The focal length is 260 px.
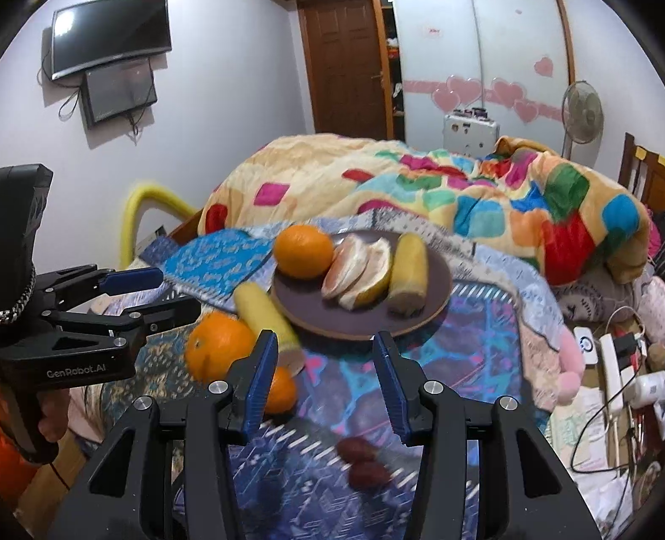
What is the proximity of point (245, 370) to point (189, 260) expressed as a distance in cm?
36.7

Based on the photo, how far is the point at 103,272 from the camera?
146 millimetres

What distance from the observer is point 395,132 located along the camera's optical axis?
1.84 meters

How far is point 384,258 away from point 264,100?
2.22m

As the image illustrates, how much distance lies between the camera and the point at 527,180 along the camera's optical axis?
567 mm

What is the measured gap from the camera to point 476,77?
1.29 metres

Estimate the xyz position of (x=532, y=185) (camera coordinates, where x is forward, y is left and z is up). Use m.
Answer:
(0.542, -0.559, 0.239)

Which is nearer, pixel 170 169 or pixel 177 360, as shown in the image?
pixel 177 360

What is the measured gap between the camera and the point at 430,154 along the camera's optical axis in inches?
37.03

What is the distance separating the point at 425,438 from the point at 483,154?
1.75 meters

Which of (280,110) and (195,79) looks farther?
(280,110)

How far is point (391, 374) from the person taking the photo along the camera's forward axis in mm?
85

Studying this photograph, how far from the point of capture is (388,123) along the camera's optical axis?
5.802 feet

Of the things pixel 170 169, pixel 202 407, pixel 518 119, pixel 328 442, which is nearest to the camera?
pixel 202 407

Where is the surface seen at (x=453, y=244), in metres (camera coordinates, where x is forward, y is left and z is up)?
(0.434, -0.219, 0.047)

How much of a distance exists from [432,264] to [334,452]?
0.715 feet

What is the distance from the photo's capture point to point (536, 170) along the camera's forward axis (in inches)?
20.66

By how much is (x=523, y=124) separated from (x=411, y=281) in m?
2.07

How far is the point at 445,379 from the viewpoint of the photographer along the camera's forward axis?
0.608 ft

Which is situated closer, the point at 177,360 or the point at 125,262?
the point at 177,360

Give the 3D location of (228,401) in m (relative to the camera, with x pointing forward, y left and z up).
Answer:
(0.070, 0.032, -0.041)

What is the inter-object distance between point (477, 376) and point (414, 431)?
0.522 ft

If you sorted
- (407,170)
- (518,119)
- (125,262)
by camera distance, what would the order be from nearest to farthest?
(407,170) < (125,262) < (518,119)
